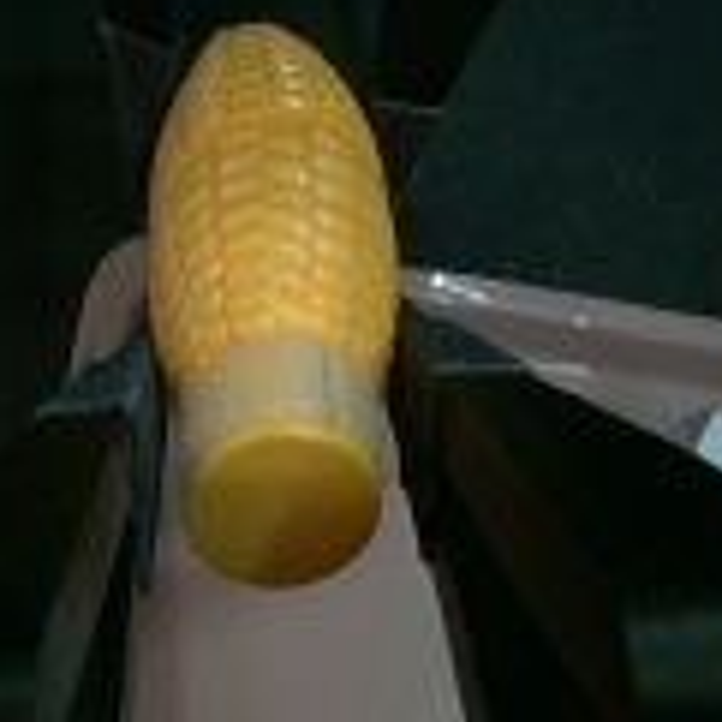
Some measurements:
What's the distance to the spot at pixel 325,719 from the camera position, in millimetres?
About 242mm
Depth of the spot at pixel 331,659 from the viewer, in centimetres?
About 24.5cm
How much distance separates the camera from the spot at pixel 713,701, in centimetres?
About 7.7cm
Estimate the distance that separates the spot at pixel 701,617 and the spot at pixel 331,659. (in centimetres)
About 17.5cm
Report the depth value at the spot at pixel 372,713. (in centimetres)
About 24.5cm
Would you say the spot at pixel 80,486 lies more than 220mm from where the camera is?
Nope
